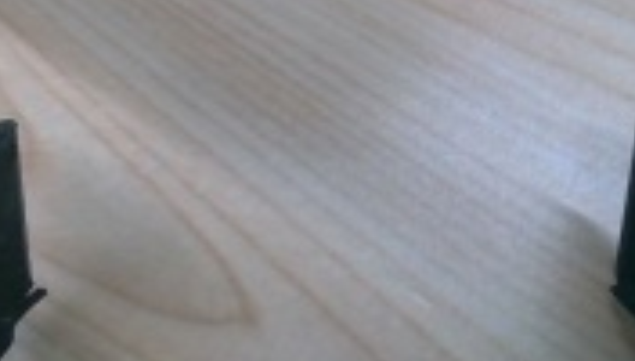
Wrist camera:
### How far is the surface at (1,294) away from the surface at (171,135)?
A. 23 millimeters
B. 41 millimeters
B

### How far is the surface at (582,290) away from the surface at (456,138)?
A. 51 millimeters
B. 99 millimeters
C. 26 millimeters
C

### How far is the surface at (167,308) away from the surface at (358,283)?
26 millimeters

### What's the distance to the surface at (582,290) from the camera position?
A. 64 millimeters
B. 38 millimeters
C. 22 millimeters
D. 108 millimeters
D

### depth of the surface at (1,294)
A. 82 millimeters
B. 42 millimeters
A

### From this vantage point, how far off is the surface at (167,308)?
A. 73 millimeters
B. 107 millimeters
B

